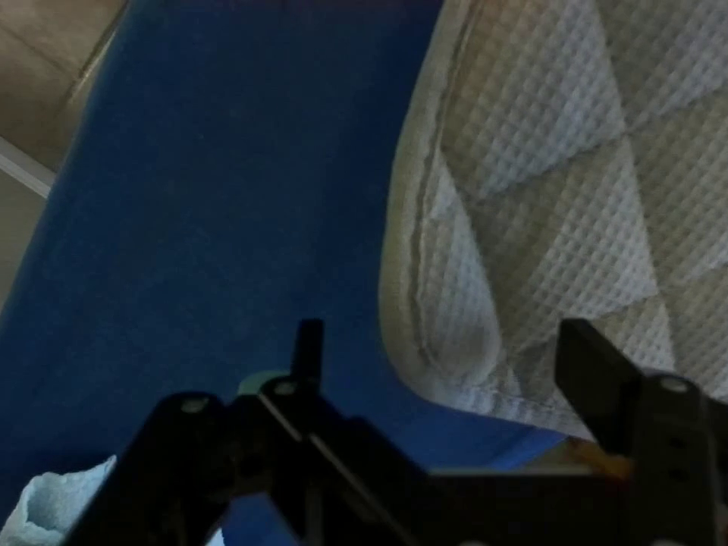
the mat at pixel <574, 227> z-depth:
167 millimeters
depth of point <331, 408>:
113 millimeters
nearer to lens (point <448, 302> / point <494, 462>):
Point <448, 302>
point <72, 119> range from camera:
1122 millimeters
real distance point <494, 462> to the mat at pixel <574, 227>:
213 millimeters
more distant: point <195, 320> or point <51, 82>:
Point <51, 82>
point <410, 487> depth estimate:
83 millimeters
